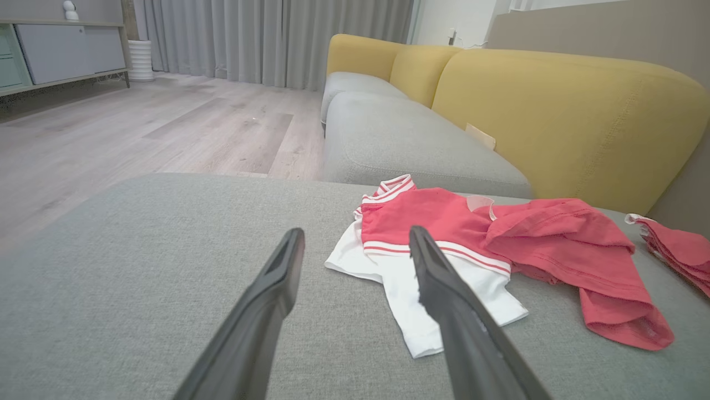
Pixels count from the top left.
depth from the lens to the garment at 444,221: 32 cm
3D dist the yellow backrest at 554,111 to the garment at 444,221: 70 cm
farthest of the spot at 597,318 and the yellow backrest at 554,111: the yellow backrest at 554,111
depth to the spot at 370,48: 257 cm
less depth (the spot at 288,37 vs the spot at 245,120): the spot at 245,120
